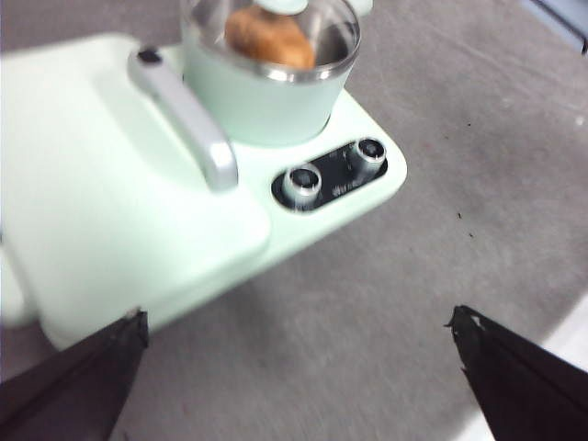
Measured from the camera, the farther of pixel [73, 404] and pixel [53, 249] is pixel [53, 249].
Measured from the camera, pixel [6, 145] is 11.8 in away.
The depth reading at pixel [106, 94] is 13.6 in.
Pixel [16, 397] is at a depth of 3.1 in.
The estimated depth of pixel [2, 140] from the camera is 11.9 in.
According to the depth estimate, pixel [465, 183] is 20.4 in from the camera.
